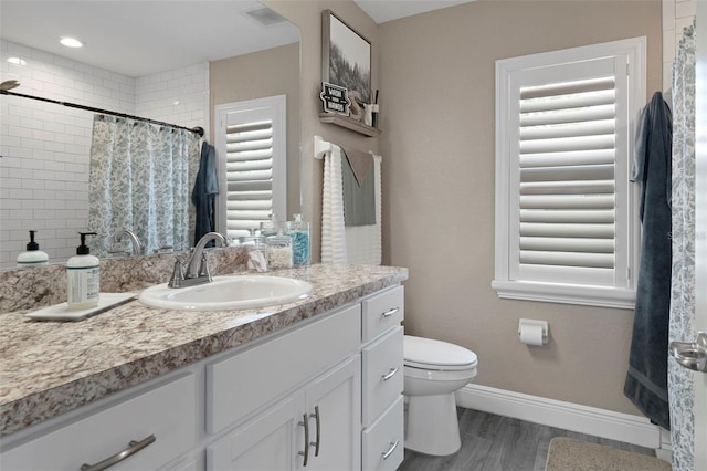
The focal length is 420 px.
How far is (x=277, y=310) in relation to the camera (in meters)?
1.04

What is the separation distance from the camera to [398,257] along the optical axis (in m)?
2.81

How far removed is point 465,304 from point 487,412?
654mm

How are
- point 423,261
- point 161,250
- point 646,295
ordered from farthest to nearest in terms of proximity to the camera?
point 423,261 > point 646,295 > point 161,250

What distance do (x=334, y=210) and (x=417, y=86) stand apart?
110 centimetres

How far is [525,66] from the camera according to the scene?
7.76ft

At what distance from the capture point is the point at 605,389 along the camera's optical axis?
2.24 metres

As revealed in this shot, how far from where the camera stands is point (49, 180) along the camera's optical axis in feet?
3.65

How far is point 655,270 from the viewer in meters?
1.96

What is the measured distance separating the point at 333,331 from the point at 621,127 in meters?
1.89

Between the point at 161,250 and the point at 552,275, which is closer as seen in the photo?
the point at 161,250

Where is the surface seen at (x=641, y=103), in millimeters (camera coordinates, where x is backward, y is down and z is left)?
(-2096, -665, -1450)

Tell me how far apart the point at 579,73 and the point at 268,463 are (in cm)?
235

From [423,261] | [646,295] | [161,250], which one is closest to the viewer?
[161,250]

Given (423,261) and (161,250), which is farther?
(423,261)

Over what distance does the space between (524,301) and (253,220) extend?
1602 millimetres

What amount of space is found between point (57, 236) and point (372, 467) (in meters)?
1.28

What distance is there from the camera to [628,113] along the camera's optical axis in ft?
6.97

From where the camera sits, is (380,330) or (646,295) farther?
(646,295)

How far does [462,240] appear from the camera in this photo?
2.58 meters

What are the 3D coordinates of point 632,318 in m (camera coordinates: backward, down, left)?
(-2.16, 0.43, -1.45)

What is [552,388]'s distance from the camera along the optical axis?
92.8 inches

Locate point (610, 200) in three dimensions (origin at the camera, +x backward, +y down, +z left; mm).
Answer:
(-2176, -182, -1343)
